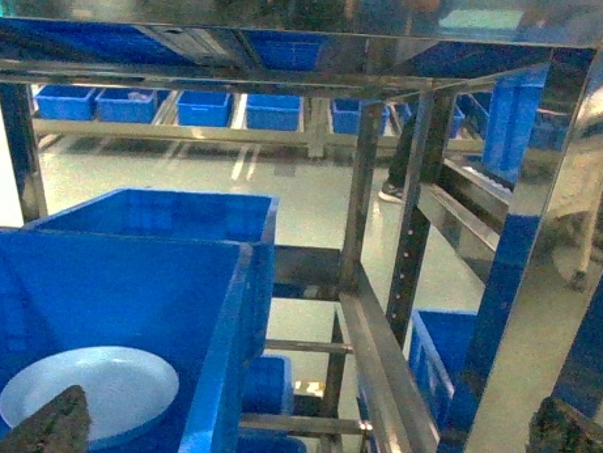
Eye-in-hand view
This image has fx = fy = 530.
Q: How far forward of the tool tip is the shiny stainless-steel rack located at [577, 333], along the tool axis?
A: Close to 141 mm.
Q: In this picture, the shiny stainless-steel rack located at [577, 333] is left of the gripper or right?
A: That's right.
